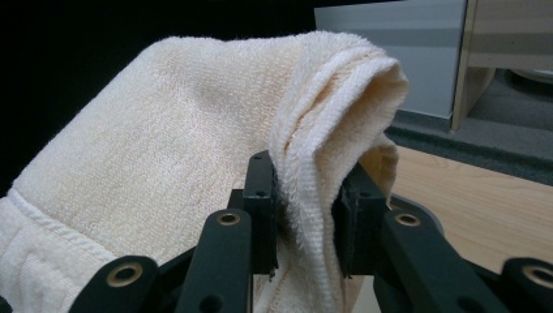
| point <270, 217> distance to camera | 7.7 cm. |
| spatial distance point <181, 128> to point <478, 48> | 135.0 cm. |
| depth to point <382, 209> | 7.5 cm. |
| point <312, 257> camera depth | 8.1 cm. |
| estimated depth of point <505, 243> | 30.2 cm. |
